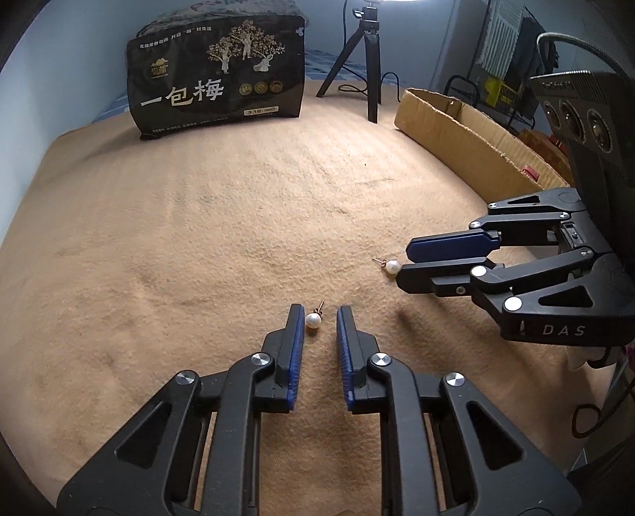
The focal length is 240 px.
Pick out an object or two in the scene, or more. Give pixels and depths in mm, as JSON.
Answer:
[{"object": "cardboard box", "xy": [468, 131], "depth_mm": 206}, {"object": "tan blanket", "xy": [238, 222], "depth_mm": 168}]

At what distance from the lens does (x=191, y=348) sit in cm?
11.1

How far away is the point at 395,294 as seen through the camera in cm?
14.6

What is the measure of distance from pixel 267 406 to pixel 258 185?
0.565 feet

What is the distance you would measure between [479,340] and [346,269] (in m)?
0.105

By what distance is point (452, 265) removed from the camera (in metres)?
0.110

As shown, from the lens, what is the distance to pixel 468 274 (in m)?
0.105

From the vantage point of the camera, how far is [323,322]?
131 mm

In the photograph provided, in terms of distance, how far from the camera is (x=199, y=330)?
0.118 meters

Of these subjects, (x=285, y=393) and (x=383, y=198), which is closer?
(x=285, y=393)

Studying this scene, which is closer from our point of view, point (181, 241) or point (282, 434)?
point (282, 434)

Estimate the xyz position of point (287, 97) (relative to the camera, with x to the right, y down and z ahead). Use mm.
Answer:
(-40, -201, 275)

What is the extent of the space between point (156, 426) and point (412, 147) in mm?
346

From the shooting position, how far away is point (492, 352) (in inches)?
4.89

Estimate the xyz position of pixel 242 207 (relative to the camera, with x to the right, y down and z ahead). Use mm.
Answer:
(-57, -33, 178)

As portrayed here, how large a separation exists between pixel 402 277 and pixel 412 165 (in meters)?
0.173

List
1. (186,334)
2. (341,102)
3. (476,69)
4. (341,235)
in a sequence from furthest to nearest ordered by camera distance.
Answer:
(476,69), (341,102), (341,235), (186,334)

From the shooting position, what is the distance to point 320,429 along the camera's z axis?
95 millimetres
